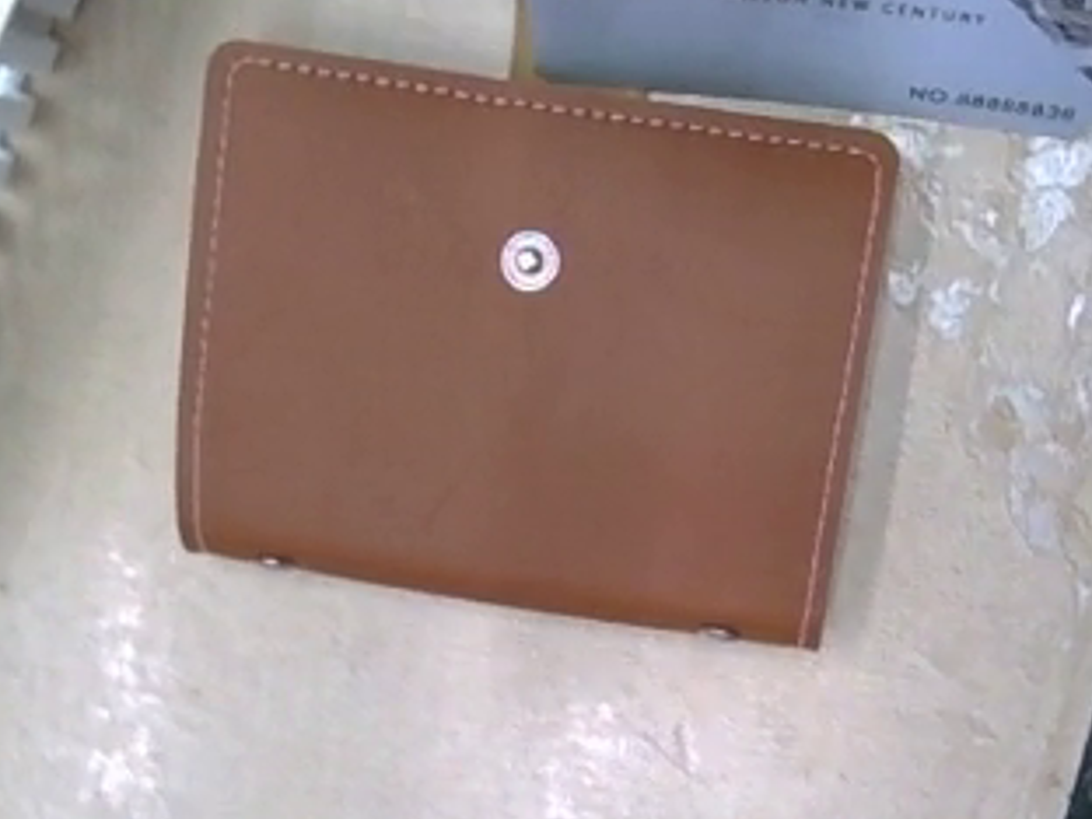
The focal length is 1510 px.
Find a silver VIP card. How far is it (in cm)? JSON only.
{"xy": [950, 5], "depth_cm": 21.0}
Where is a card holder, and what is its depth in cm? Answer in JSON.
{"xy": [530, 288], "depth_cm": 22.6}
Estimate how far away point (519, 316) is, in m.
0.227
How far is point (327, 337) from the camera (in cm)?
22.9
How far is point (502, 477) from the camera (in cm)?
23.3
